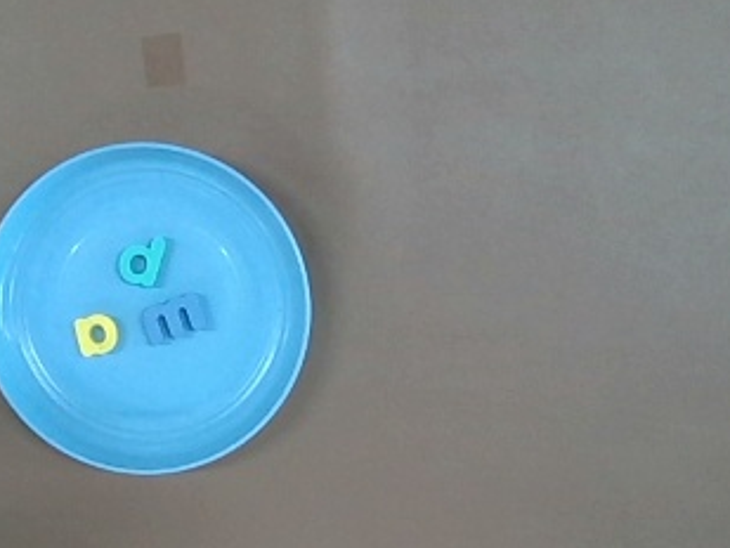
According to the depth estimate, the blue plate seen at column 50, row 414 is 54.0 centimetres from the camera.
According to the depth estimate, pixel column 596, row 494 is 59.1 centimetres from the camera.
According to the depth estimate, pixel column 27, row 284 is 53.5 centimetres from the camera.
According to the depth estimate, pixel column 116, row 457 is 54.2 centimetres from the camera.
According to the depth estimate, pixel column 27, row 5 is 54.0 centimetres from the camera.
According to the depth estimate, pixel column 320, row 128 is 56.2 centimetres from the camera.
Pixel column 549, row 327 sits 58.3 centimetres from the camera.
